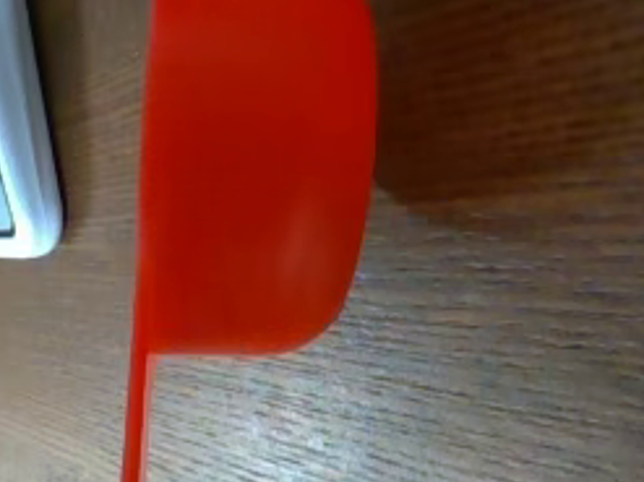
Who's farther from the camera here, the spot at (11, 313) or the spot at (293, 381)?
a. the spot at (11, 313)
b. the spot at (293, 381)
a
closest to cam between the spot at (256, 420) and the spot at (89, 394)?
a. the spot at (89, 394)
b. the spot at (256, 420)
b
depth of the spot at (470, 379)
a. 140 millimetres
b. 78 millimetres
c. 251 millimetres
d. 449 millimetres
a
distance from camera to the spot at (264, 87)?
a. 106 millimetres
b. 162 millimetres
a
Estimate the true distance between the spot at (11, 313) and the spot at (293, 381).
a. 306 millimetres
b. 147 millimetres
b
